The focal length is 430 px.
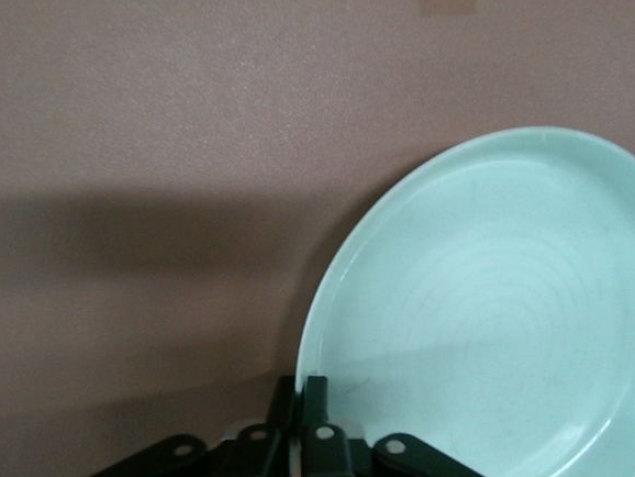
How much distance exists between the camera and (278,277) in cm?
15.4

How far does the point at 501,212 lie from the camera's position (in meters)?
0.163

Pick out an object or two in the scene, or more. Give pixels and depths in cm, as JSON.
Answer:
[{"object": "plate", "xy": [511, 324], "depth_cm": 17.7}]

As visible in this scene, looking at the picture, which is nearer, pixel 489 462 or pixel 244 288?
pixel 244 288

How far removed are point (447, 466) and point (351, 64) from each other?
0.127 meters

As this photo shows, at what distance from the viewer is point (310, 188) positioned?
152 mm

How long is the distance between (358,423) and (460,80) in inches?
5.36

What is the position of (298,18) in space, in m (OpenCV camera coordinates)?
(-0.006, -0.074, 0.142)

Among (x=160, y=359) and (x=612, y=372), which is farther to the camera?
(x=612, y=372)

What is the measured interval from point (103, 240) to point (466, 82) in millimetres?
141

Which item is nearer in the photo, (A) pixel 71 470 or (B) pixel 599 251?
(A) pixel 71 470

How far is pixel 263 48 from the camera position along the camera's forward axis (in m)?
0.141

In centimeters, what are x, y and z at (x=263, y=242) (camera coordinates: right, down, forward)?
(-1.9, 0.1, 15.1)

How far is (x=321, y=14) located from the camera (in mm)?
144

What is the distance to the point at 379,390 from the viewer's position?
0.165 meters

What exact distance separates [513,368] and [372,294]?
0.253 ft

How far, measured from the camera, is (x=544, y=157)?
0.159 m

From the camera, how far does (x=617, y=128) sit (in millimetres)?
180
